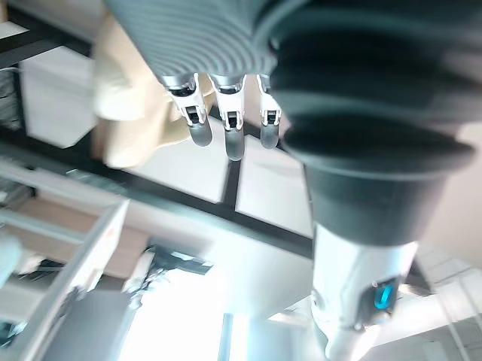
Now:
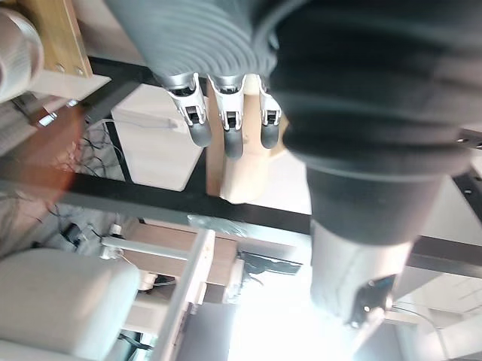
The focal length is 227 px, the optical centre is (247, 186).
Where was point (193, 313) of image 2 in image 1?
[80, 299]
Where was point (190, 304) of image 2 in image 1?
[77, 289]
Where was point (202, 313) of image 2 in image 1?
[92, 300]
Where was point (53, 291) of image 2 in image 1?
out of view
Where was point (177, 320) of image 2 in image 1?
[58, 302]
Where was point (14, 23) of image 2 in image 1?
out of view
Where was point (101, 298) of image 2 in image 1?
out of view
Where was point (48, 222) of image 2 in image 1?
out of view
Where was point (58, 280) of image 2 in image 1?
out of view
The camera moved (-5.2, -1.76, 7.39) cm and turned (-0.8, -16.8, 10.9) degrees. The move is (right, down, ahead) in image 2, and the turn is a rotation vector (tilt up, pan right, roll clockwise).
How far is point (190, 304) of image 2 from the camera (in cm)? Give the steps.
Same point in image 1: (77, 289)
Lens distortion: small
Without the rotation = (77, 289) rotated by (0.8, 16.8, -10.9) degrees = (182, 291)
Parallax in y = 291 - 304 = -13 px
Pixels from centre = 291 - 186 = 105 px
Depth = (focal length * move down - pixels from centre * move ahead) / parallax = (227 * (-1.76) - 105 * 7.39) / (-13) = (-399.52 - 775.95) / (-13) = -1175.47 / (-13) = 90.4 cm
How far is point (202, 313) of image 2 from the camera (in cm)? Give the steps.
Same point in image 1: (92, 300)
Lens distortion: small
Without the rotation = (92, 300) rotated by (0.8, 16.8, -10.9) degrees = (195, 300)
Parallax in y = 300 - 313 = -13 px
Pixels from centre = 300 - 186 = 114 px
Depth = (focal length * move down - pixels from centre * move ahead) / parallax = (227 * (-1.76) - 114 * 7.39) / (-13) = (-399.52 - 842.46) / (-13) = -1241.98 / (-13) = 95.5 cm
